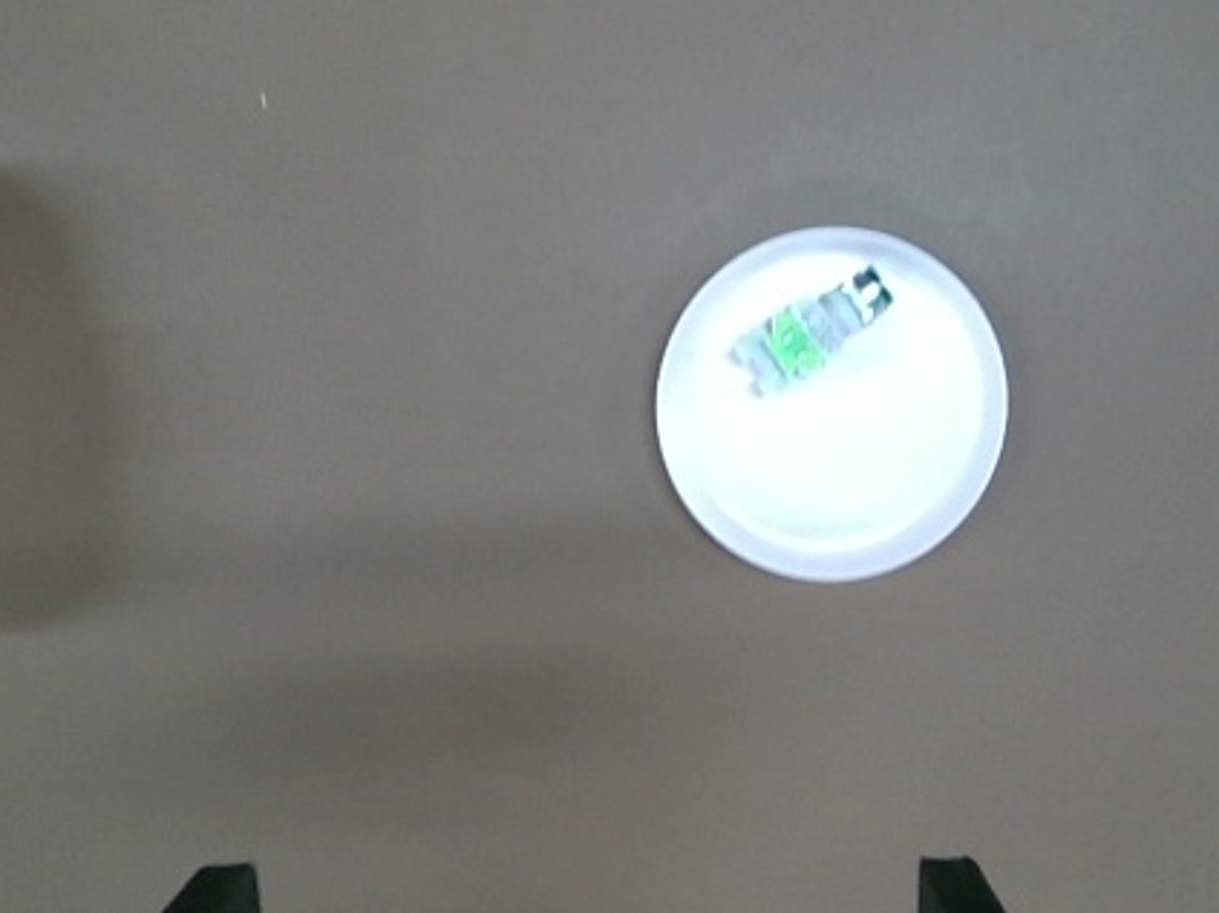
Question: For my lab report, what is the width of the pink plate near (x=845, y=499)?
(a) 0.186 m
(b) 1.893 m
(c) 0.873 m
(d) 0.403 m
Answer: (a) 0.186 m

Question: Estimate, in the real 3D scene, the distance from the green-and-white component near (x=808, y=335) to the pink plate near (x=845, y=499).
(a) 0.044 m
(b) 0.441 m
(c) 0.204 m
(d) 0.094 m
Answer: (d) 0.094 m

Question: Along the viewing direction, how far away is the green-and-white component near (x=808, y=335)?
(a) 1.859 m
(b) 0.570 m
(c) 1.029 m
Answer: (b) 0.570 m

